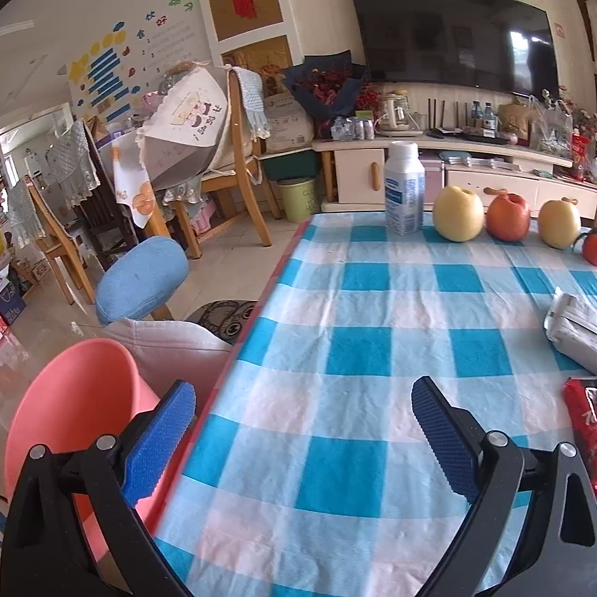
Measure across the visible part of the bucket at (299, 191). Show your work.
Physical span ~ 18.8 cm
Edges: (282, 202), (316, 197)
Span in the image = sqrt((316 - 282)**2 + (202 - 197)**2) = 34 px
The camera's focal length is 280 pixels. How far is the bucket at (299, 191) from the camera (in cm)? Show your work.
Distance = focal length * physical span / span in the image = 280 * 18.8 / 34 = 154.8 cm
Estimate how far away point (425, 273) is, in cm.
31.3
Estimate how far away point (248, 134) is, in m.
1.090
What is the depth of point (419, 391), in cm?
10.4
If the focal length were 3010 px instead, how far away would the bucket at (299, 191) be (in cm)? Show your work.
Distance = focal length * physical span / span in the image = 3010 * 18.8 / 34 = 1664.4 cm
